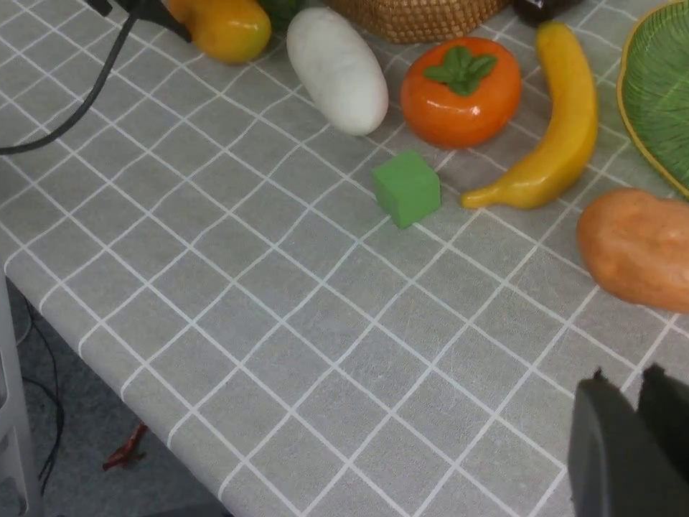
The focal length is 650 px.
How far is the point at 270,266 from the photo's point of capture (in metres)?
0.46

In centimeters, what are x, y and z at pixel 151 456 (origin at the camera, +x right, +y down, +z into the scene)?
(-35.3, 36.4, 121.0)

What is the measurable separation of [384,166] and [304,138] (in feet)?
0.32

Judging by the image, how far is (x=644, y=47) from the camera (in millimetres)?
493

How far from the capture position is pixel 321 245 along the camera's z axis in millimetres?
467

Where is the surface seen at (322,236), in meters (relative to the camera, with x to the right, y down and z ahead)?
(-0.016, -0.016, 0.472)

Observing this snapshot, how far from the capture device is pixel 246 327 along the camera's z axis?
441 mm

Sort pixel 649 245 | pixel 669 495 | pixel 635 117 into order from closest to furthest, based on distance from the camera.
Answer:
pixel 669 495 < pixel 649 245 < pixel 635 117

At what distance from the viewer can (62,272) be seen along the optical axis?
48.4cm

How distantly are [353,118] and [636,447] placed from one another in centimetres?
41.7

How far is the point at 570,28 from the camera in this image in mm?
554

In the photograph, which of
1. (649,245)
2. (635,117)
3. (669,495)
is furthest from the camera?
(635,117)

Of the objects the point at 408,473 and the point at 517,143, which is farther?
the point at 517,143

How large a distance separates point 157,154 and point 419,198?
223mm

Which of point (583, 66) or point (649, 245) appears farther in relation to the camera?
point (583, 66)

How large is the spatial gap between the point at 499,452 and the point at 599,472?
1.021ft

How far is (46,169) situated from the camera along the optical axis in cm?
54.1

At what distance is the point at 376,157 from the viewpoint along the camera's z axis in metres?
0.50

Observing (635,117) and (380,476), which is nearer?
(380,476)

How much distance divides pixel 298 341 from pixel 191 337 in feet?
0.24

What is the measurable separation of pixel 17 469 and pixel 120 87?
342 millimetres

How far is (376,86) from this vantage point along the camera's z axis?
19.02 inches

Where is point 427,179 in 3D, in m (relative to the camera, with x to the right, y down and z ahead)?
(0.057, -0.055, 0.446)
